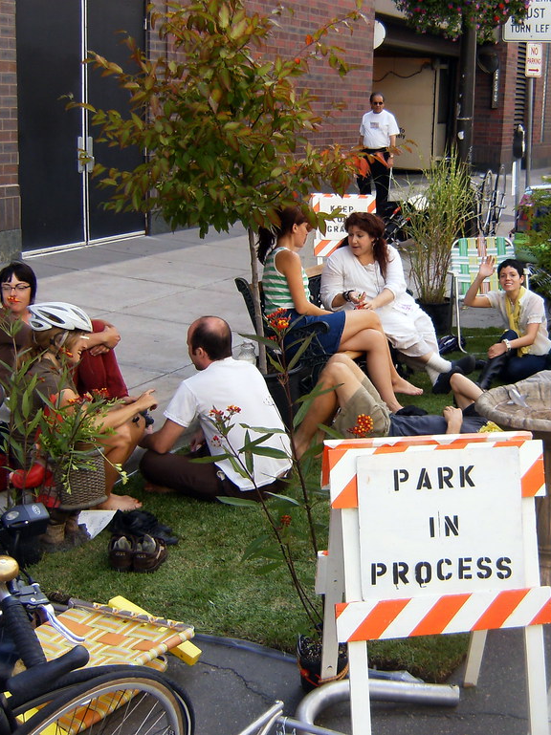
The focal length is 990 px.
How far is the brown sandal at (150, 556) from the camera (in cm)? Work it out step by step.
Opposite edges: (148, 534), (148, 572)
Real size: about 17.2 cm
Apparent size = 572 - 534 = 38 px
Distance = focal length * real size / apparent size = 990 * 17.2 / 38 = 448.1 cm
